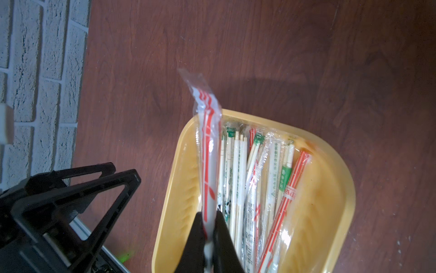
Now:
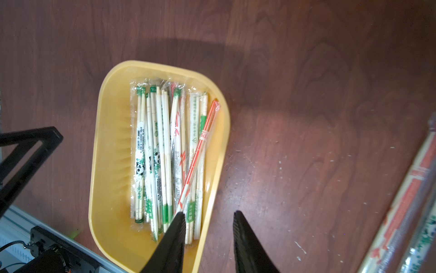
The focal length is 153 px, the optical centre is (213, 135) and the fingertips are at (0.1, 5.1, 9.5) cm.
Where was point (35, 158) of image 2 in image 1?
[119, 204]
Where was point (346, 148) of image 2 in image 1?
out of view
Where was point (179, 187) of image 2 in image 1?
[251, 246]
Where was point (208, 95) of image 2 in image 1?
[295, 144]
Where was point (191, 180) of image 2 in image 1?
[274, 247]
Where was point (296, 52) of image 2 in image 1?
[430, 104]
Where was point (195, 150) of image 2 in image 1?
[273, 207]
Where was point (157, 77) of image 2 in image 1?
[236, 121]
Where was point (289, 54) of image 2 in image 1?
[420, 104]
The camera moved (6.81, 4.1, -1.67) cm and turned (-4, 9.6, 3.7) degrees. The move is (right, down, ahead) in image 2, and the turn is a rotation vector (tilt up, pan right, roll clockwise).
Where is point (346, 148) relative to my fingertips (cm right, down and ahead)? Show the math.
Same point in image 1: out of view, so can't triangulate
Depth by eye ≈ 17.4 cm
Right of the camera ≈ 15.3 cm
Down from the camera ≈ 1.4 cm
Offset = (right, down, depth) − fingertips = (15.3, 1.4, 17.4) − (0.1, 5.1, 9.5) = (15.2, -3.7, 7.9) cm
Between the fingers? no
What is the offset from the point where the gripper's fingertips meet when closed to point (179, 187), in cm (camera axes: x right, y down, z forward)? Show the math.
Same point in image 1: (251, 246)
Lens distortion: small
Corrected for the turn = (251, 246) rotated by (4, -9.6, -3.7) degrees = (230, 226)
Disparity in x = 230 − 179 = 51 px
Pixels from centre = 230 − 213 = 17 px
Depth = (focal length × move right − pixels from centre × move ahead) / disparity = (153 × 6.81 − 17 × (-1.67)) / 51 = (1041.93 − (-28.39)) / 51 = 1070.32 / 51 = 21.0 cm
Right of the camera ≈ -4.6 cm
Down from the camera ≈ 6.6 cm
Offset = (right, down, depth) − fingertips = (-4.6, 6.6, 21.0) − (0.1, 5.1, 9.5) = (-4.7, 1.5, 11.5) cm
Between the fingers? no
